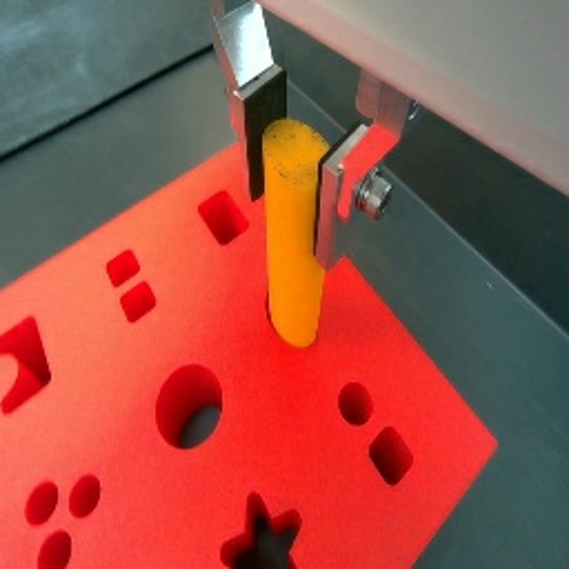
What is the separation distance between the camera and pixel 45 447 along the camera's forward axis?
0.179 meters

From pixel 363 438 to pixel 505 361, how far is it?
14.0 cm

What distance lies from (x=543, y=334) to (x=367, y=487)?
185 millimetres

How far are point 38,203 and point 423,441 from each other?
348 mm

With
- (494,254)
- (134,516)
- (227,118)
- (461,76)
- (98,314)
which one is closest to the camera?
(461,76)

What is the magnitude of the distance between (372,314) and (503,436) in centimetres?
11.1

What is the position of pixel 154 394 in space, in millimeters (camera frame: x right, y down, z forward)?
(-68, 46, 191)

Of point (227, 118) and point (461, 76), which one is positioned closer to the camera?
point (461, 76)

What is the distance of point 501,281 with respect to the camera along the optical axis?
28.0 centimetres

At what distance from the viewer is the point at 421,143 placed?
0.981 ft

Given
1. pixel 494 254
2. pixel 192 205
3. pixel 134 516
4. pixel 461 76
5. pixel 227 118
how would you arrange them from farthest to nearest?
pixel 227 118 > pixel 494 254 > pixel 192 205 > pixel 134 516 > pixel 461 76

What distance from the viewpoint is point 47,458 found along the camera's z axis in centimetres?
17.7

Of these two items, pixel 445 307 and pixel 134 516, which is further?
pixel 445 307

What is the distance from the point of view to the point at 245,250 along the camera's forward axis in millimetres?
233

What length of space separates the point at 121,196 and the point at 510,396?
0.340m

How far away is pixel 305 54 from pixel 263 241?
21.5 cm

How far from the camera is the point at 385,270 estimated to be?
0.286 meters

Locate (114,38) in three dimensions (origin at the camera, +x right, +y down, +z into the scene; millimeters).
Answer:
(-180, -203, 379)

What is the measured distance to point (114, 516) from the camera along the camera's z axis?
16.5 centimetres

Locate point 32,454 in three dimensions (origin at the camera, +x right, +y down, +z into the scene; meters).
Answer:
(-0.127, 0.066, 0.177)

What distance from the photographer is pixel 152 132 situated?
360 millimetres

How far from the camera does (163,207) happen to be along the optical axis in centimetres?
24.9

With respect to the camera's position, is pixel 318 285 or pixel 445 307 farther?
pixel 445 307
